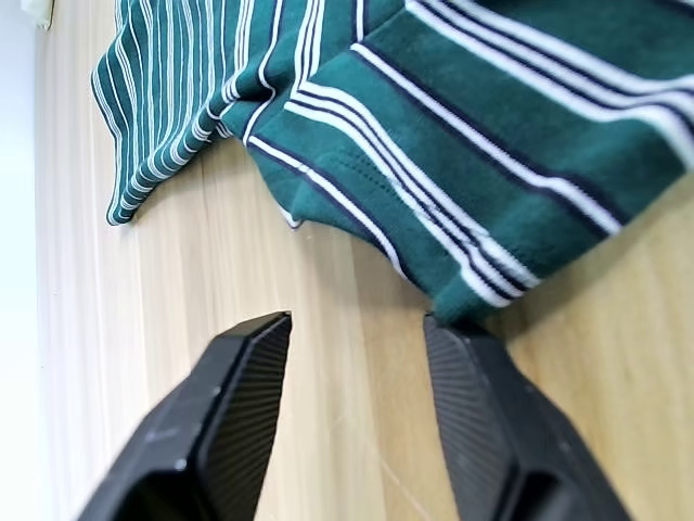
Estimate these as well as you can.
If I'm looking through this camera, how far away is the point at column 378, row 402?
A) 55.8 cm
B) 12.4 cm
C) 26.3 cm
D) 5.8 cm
B) 12.4 cm
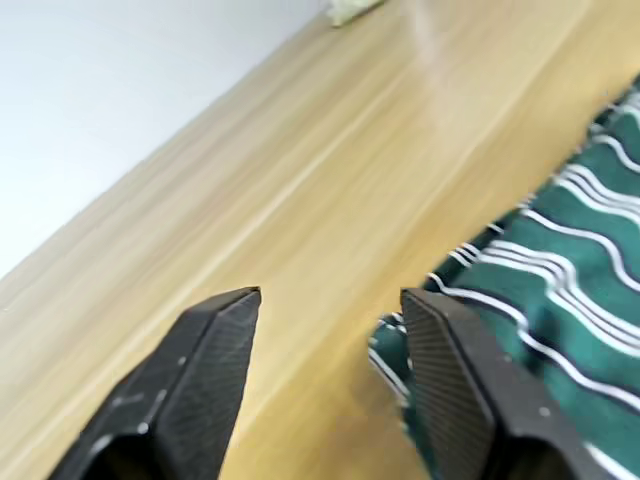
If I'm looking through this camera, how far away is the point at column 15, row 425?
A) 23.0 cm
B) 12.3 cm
A) 23.0 cm
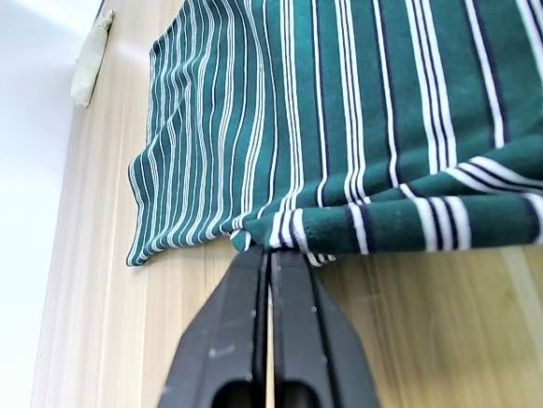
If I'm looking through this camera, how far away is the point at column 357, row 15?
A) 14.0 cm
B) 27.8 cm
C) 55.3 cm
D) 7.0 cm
A) 14.0 cm
